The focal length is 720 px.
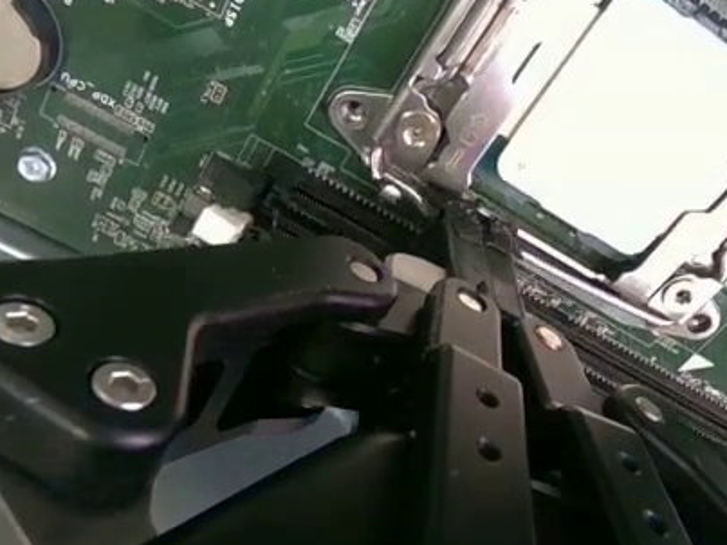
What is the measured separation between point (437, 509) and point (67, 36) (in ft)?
0.40

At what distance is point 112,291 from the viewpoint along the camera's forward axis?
8.3cm

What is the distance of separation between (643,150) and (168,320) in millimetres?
97

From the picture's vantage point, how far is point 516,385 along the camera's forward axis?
0.320 feet

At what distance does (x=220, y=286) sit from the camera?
0.09 m

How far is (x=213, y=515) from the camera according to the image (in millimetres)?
68

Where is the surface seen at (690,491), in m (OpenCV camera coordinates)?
(0.048, 0.032, 0.100)

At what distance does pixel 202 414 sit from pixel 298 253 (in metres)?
0.03

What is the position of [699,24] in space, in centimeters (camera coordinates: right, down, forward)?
(5.9, -4.4, 12.3)

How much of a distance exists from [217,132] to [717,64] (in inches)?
3.85

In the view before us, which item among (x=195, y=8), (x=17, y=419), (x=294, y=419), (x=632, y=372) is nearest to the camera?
(x=17, y=419)

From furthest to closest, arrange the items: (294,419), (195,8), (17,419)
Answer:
1. (195,8)
2. (294,419)
3. (17,419)

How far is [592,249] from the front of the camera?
5.96 inches

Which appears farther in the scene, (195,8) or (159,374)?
(195,8)

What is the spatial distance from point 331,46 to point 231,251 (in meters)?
0.06

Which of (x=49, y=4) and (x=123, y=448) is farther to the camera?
(x=49, y=4)

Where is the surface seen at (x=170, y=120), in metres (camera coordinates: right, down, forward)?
(-0.039, -0.031, 0.151)

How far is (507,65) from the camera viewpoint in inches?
5.18

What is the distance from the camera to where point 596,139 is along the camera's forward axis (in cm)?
13.6

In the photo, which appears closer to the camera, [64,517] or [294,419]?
[64,517]

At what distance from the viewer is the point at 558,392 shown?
10.7 cm

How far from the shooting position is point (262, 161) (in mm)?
153

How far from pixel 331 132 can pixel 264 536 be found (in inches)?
3.84
